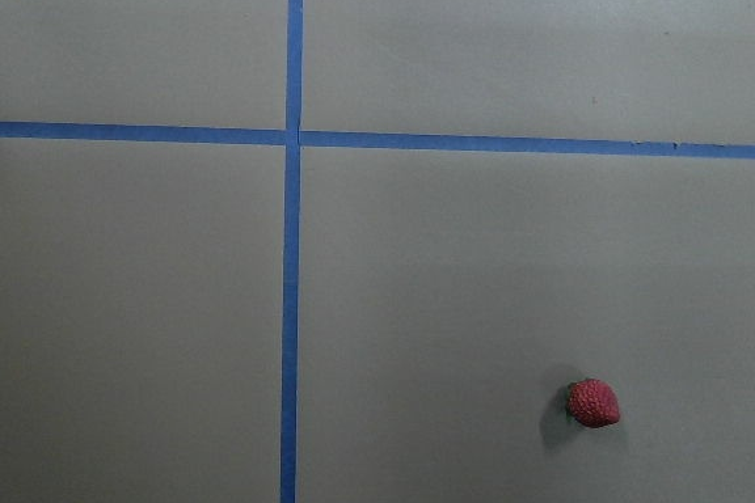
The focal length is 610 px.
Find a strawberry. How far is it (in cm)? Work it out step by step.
Pixel: (593, 402)
Opposite edges: (567, 409), (615, 397)
Apparent size = √((615 - 567)² + (409 - 397)²) = 49 px
True size ≈ 3.1 cm
Distance = focal length · true size / apparent size = 610 · 3.1 / 49 = 38.6 cm
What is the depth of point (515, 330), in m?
0.409
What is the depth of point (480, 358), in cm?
40.7
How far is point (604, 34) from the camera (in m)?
0.418
